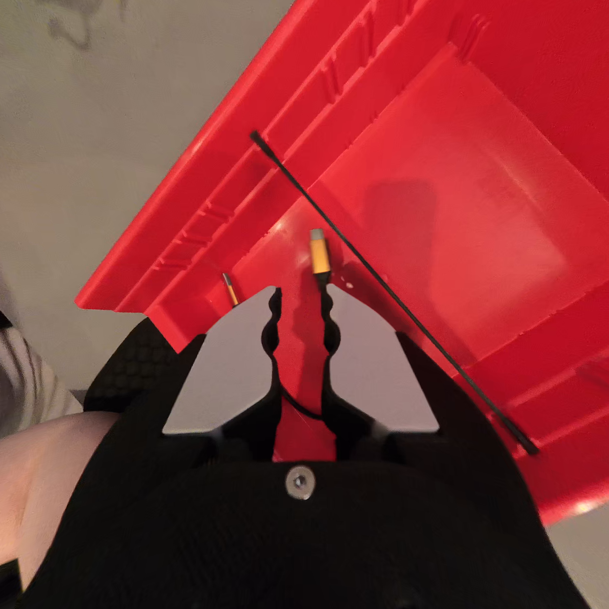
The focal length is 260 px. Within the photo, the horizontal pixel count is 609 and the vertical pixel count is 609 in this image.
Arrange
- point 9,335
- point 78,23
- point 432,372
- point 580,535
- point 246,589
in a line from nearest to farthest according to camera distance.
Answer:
1. point 246,589
2. point 432,372
3. point 580,535
4. point 78,23
5. point 9,335

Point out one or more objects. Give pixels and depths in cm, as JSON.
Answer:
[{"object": "red bin", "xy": [461, 197], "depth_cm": 17.7}]

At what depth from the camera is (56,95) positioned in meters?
0.253

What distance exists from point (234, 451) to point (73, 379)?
1.165 ft

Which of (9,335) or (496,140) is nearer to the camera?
(496,140)

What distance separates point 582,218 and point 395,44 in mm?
155

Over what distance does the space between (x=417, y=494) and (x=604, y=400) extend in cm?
12.7

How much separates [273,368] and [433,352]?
0.158 metres

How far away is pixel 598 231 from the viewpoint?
16.2 centimetres

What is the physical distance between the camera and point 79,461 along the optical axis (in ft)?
0.687

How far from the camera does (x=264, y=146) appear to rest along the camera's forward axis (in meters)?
0.127

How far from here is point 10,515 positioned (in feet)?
0.656

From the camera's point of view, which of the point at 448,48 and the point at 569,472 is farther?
the point at 448,48

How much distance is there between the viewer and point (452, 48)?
0.167 m

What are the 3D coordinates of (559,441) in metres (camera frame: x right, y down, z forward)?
(0.114, 0.061, 0.114)

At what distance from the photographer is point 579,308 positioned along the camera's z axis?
0.526 ft

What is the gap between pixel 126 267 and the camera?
144mm

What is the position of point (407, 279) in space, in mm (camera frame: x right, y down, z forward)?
(77, -19, 193)
